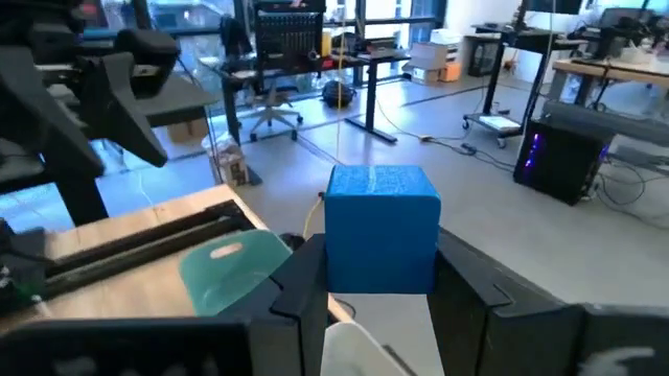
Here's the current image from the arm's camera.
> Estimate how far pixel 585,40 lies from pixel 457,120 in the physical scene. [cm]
Straight line: 134.2 centimeters.
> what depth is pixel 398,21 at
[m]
Roughly 4.264 meters from the viewpoint.
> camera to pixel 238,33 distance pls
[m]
Pixel 238,33 sits about 2.772 meters away.
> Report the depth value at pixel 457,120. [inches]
About 148.8 inches from the camera.
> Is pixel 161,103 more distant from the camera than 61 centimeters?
yes
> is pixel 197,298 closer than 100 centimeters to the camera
yes
